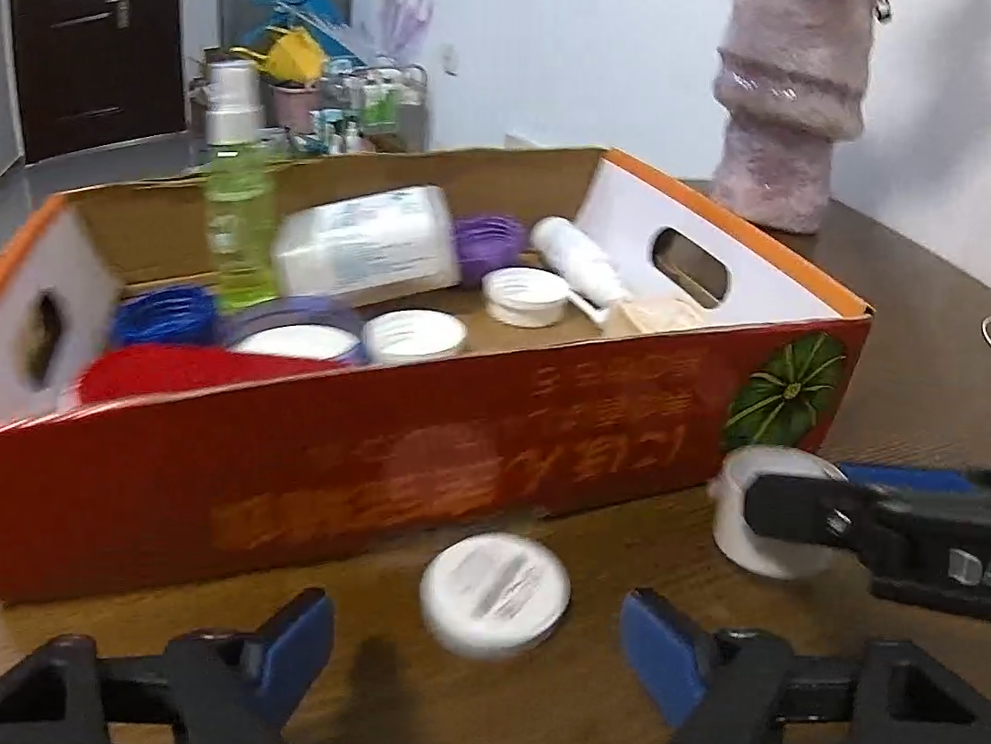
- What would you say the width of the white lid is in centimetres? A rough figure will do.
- About 4cm
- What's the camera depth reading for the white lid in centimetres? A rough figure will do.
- About 19cm
